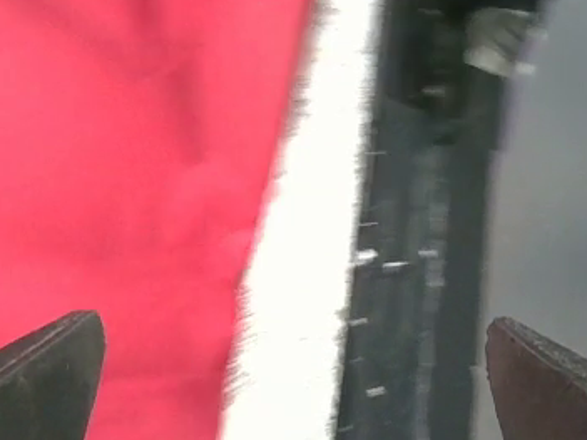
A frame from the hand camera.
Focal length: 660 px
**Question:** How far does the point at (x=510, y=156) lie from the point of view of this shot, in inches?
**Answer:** About 21.8 inches.

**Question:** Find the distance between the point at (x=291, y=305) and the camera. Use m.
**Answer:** Looks like 0.443 metres.

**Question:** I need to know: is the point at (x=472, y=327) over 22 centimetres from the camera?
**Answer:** Yes

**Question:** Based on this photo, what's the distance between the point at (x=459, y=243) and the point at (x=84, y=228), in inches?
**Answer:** Estimated: 11.3 inches.

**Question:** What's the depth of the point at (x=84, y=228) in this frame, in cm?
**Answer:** Its depth is about 38.3 centimetres.

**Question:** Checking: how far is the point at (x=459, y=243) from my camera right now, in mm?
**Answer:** Maybe 519 millimetres.

